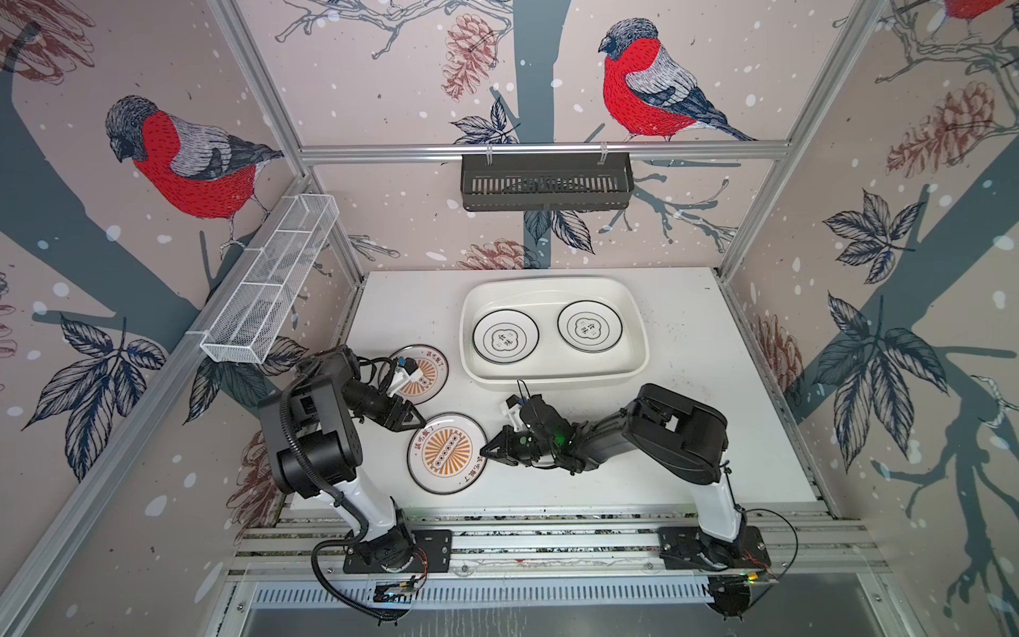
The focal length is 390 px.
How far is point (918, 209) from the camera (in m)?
0.632
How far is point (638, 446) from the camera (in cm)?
52.7
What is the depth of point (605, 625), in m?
0.829
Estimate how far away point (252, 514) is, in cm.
80.3
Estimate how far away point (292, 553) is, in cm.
76.3
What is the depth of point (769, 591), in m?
0.705
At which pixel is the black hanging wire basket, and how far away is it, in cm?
(521, 181), 108.0 cm
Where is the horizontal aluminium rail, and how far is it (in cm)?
(232, 148), 77.0 cm
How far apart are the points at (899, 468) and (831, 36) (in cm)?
83.8
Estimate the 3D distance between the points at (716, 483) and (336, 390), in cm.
52.3
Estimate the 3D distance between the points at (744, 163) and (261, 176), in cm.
115.7
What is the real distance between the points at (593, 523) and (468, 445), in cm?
31.2
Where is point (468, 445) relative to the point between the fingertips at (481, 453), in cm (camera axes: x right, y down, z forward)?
-3.2, -1.2, 1.5
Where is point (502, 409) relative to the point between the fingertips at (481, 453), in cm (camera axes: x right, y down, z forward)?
4.6, -9.3, 1.8
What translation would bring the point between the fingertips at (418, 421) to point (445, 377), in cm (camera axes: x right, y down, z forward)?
3.9, -7.7, 11.3
